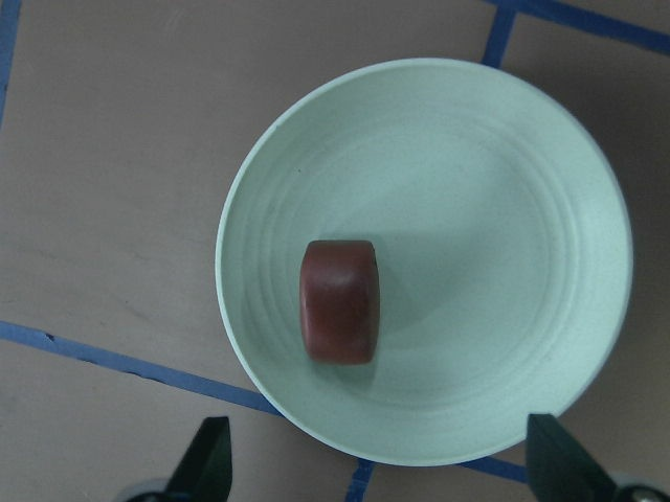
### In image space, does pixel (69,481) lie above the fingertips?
No.

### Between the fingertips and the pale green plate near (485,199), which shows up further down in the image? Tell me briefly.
In the image, the fingertips appear further down.

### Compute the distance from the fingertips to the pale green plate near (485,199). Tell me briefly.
About 0.137 metres from the pale green plate.

